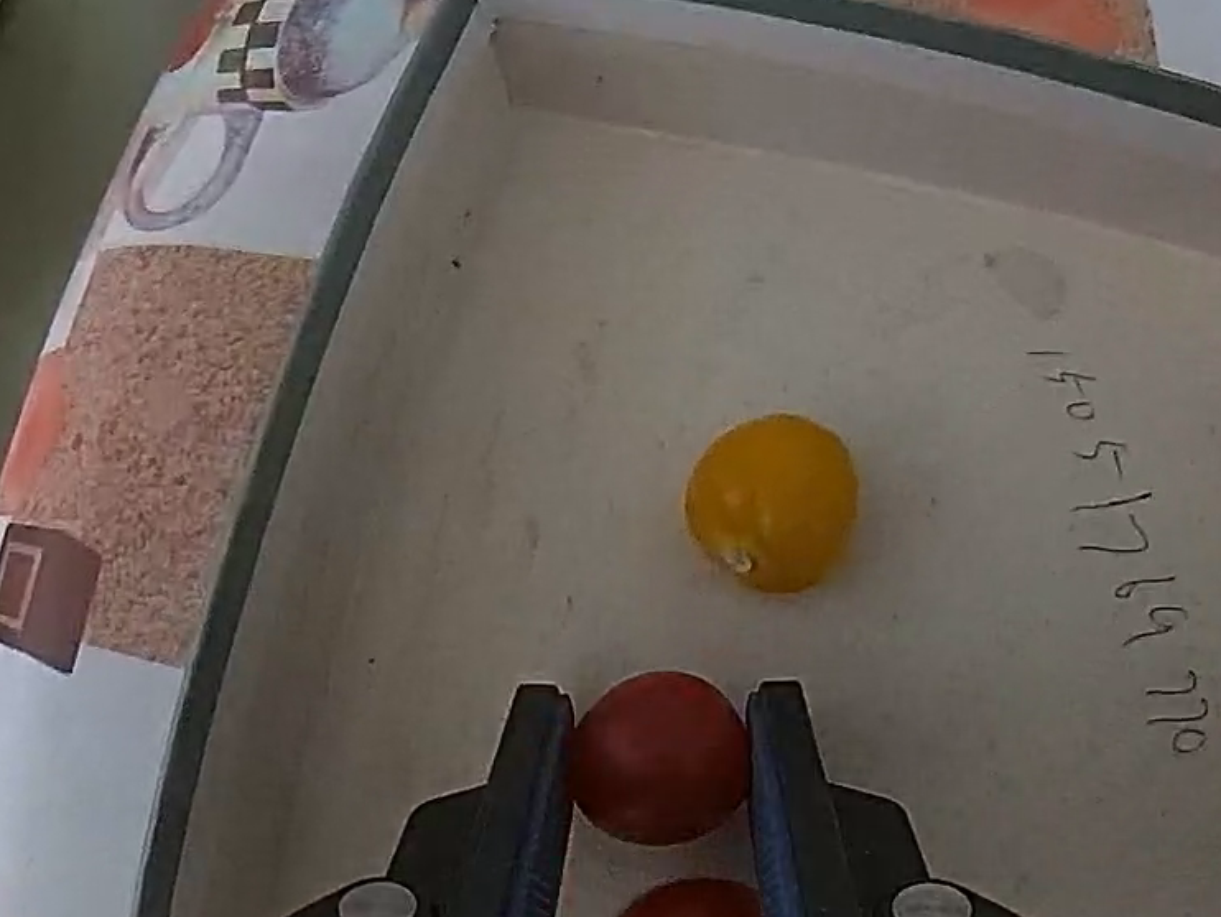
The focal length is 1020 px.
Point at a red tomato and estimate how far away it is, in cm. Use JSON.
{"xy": [659, 758], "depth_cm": 11.1}
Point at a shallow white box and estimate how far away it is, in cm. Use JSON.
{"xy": [978, 50], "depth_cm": 12.9}
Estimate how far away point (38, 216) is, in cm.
52.2
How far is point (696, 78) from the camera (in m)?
0.146
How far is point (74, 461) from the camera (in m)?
0.142
